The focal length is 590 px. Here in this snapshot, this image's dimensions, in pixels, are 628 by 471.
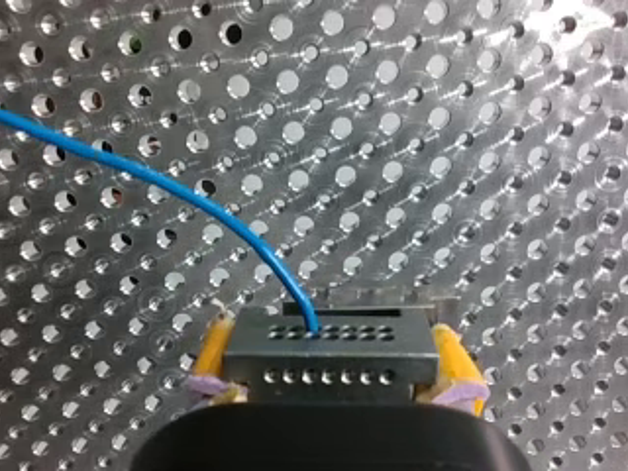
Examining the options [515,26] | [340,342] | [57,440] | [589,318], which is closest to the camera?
[340,342]

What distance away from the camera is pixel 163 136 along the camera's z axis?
238 mm

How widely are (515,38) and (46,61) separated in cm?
17.9

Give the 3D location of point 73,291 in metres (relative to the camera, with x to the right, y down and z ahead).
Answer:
(-0.105, 0.025, 0.261)

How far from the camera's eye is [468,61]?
0.747 feet

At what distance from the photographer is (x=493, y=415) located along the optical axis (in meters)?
0.27

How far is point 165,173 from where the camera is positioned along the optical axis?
0.797 feet

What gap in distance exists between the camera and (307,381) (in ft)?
0.39

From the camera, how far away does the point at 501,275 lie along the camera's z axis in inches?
9.92

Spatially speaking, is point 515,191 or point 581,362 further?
point 581,362

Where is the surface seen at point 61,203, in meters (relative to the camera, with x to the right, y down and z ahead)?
(-0.106, -0.013, 0.251)

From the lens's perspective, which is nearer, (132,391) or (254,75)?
(254,75)

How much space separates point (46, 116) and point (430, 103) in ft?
0.50

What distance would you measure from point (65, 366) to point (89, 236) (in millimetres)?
68

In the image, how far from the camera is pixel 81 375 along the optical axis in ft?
0.90

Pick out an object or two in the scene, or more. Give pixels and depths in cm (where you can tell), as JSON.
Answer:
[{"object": "blue cable", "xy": [152, 177]}, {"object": "dark grey connector", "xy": [328, 354], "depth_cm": 11.7}]

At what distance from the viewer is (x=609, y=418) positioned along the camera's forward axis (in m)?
0.27

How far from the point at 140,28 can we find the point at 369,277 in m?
0.13
